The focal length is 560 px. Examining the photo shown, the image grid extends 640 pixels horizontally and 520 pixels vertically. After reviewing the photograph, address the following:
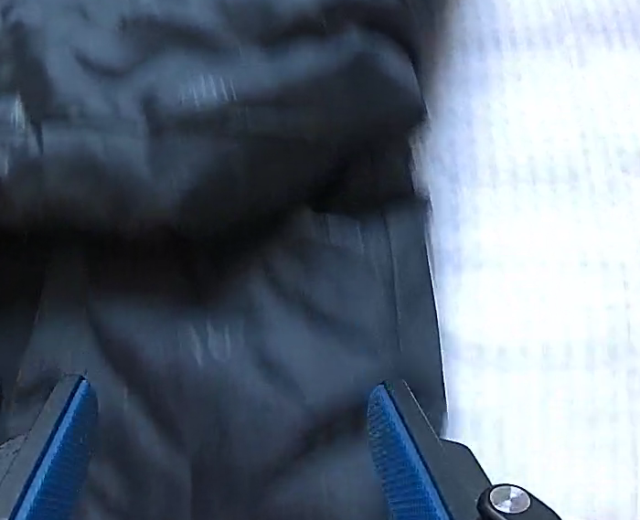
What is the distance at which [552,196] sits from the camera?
20.3 centimetres

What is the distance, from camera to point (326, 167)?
0.187 meters

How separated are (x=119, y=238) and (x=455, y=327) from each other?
0.132 metres

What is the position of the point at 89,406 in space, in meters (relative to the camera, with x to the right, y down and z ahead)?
(-0.048, 0.031, 0.109)

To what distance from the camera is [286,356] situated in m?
0.166

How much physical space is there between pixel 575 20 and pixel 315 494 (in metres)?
0.224

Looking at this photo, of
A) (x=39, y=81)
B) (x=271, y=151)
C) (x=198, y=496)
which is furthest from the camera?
(x=39, y=81)

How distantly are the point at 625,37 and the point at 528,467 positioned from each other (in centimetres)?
18.4

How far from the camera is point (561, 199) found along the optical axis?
201mm

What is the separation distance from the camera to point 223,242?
0.631 ft

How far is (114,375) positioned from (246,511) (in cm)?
7.2

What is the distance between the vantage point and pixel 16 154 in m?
0.197

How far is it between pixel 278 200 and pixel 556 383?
0.112 meters

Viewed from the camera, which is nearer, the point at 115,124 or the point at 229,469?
the point at 229,469

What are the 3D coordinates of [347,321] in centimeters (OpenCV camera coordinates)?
(0.8, 1.8, 16.9)

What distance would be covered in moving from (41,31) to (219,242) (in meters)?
0.136

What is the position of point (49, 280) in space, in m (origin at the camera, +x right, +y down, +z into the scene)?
(-0.113, 0.009, 0.219)

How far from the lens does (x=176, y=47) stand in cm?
19.6

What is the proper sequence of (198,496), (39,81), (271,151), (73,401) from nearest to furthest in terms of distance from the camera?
(73,401) → (198,496) → (271,151) → (39,81)

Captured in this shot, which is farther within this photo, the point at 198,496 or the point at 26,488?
the point at 198,496

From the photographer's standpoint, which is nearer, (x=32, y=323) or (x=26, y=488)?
(x=26, y=488)

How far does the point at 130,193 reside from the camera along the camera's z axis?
0.185 meters

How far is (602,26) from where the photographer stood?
219 mm
